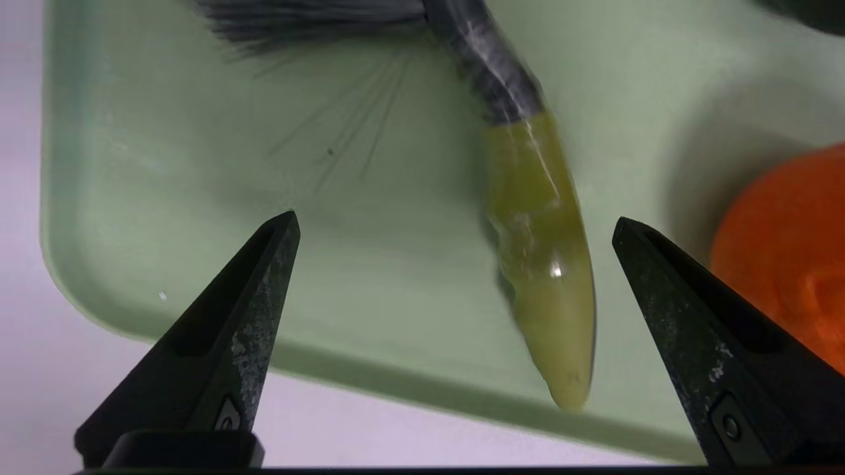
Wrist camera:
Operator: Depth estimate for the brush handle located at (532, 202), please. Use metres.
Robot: 0.128 m
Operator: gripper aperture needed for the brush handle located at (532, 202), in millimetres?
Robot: 28 mm
